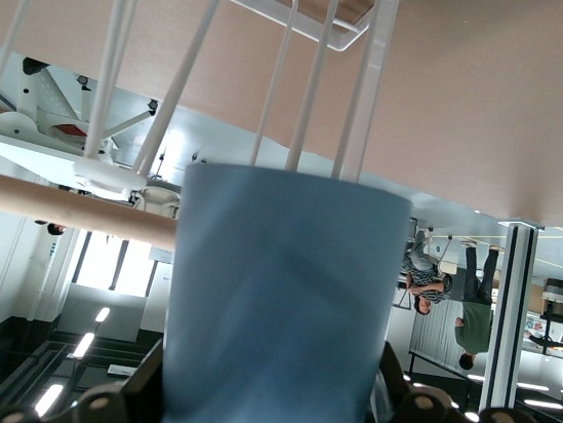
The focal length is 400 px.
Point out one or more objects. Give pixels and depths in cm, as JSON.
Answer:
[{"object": "light-blue cup", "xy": [286, 301], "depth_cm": 12.4}]

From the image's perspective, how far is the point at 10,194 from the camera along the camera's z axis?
153 millimetres

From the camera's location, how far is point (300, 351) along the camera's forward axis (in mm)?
124

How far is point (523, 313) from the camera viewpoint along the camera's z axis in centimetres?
66.5

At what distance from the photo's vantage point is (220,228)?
0.13 m

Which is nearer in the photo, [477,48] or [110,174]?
[110,174]

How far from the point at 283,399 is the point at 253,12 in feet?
0.83

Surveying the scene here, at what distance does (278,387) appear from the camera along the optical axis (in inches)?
4.82

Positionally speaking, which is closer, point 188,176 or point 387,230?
point 387,230

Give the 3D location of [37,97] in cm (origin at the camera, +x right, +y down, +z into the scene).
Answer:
(-92.3, -43.4, 153.0)

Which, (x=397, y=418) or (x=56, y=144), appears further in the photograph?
(x=56, y=144)

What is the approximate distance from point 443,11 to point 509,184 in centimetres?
35.7

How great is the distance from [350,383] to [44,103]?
1.76 meters

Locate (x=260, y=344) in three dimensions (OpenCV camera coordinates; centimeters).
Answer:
(-0.6, 4.1, 12.5)

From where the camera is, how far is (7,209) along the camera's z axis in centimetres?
15.5

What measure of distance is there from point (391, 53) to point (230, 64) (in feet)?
0.51

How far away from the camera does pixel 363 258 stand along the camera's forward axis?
5.02 inches

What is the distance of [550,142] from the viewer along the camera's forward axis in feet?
1.17
